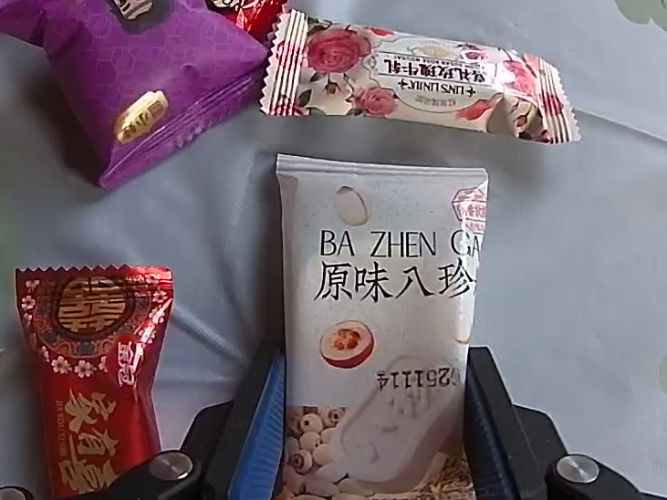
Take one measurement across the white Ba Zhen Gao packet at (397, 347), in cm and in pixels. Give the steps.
True size ≈ 3.8 cm
Edges: (286, 346), (468, 348)
Apparent size = sqrt((468 - 286)^2 + (348 - 346)^2) = 182 px
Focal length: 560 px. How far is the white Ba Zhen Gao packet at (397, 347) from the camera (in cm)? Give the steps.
Distance = focal length * true size / apparent size = 560 * 3.8 / 182 = 11.7 cm
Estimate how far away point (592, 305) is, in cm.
13.6
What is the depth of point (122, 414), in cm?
9.6
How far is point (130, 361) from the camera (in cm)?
10.1
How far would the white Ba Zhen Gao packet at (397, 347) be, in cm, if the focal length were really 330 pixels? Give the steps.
Distance = focal length * true size / apparent size = 330 * 3.8 / 182 = 6.9 cm
